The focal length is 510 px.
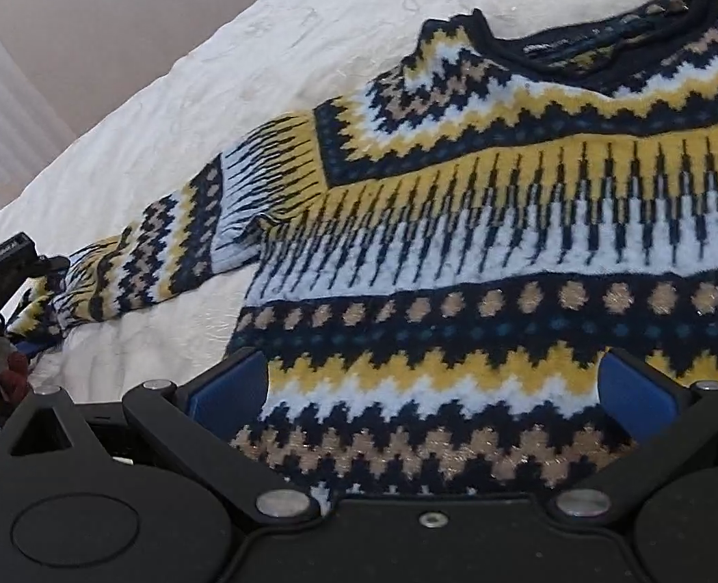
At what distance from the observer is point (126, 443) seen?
88 mm

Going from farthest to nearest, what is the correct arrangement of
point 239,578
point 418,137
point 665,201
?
1. point 418,137
2. point 665,201
3. point 239,578

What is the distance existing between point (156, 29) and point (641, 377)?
150.5 centimetres

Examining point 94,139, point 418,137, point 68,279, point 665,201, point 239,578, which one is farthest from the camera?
point 94,139

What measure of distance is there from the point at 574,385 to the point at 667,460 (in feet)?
0.28

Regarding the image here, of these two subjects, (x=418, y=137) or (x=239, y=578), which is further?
(x=418, y=137)

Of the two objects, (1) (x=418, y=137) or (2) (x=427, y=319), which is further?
(1) (x=418, y=137)

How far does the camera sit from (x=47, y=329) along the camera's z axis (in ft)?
1.17

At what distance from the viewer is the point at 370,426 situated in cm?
17.5

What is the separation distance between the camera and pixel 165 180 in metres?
0.42

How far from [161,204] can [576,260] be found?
332 mm

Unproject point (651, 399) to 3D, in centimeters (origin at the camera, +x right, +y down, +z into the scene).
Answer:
(6.1, 2.4, 9.4)

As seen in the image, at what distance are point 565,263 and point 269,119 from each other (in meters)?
0.28

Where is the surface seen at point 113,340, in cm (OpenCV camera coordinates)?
(-16.5, 3.5, 31.3)

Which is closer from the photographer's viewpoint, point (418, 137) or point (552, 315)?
point (552, 315)

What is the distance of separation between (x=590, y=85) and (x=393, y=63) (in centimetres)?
16.0

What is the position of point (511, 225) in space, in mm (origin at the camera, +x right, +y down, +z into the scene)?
(60, -26, 193)

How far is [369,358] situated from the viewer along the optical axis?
193mm

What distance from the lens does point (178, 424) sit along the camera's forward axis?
0.267 feet

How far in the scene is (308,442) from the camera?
18.7cm

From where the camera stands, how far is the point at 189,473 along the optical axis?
7.1cm

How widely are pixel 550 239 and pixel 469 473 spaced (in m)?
0.09

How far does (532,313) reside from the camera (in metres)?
0.17
